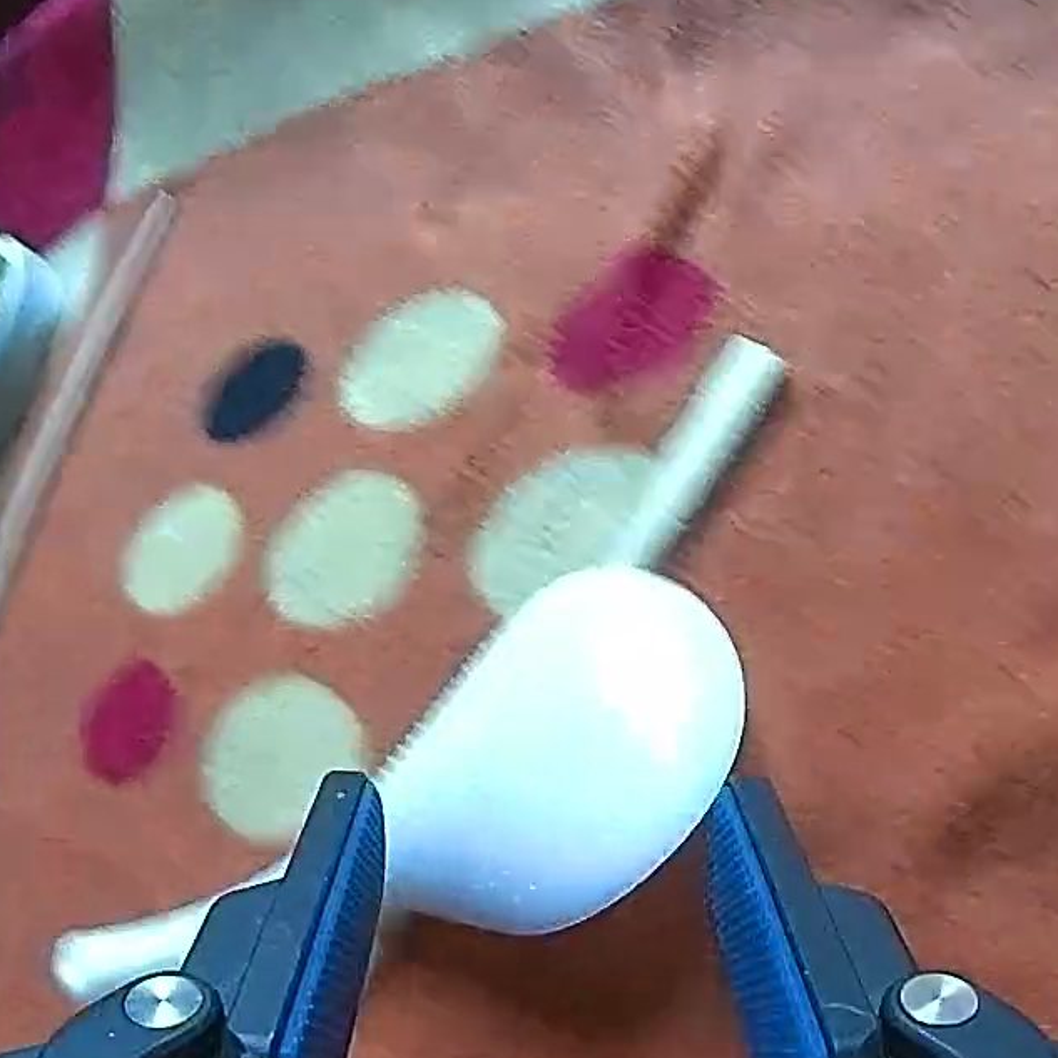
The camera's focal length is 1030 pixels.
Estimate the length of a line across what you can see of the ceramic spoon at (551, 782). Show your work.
Physical span ≈ 5.8 cm
Opposite edges: (437, 919), (703, 602)
Span in the image = √((703 - 437)² + (919 - 602)²) = 414 px
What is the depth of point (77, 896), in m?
0.201
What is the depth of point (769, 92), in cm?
17.8
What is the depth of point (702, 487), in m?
0.155
